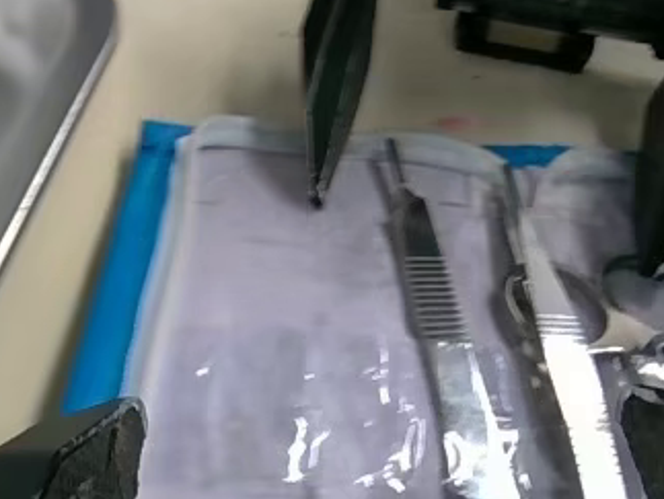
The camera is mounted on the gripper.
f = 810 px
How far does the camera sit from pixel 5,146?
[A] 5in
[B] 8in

[B] 8in

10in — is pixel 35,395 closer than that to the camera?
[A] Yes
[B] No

[A] Yes

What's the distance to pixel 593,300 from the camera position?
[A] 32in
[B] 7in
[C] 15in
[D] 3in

[B] 7in

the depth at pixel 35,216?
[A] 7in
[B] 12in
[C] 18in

[A] 7in

